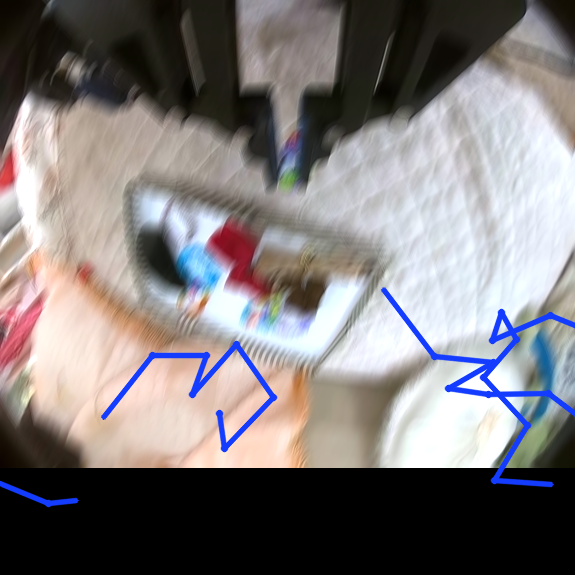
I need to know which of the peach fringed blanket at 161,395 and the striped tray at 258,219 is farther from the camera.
peach fringed blanket
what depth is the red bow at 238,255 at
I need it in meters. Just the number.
0.237
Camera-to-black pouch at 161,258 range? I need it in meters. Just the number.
0.276
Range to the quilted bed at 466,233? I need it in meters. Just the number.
0.209
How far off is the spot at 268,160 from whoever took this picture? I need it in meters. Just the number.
0.096
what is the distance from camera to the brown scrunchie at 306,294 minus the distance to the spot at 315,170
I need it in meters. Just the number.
0.043
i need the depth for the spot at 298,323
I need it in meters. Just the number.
0.309
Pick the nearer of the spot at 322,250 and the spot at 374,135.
spot at 374,135
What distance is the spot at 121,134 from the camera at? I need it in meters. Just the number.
0.228
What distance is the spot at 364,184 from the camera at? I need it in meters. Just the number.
0.211
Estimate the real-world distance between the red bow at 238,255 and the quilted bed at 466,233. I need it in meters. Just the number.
0.274
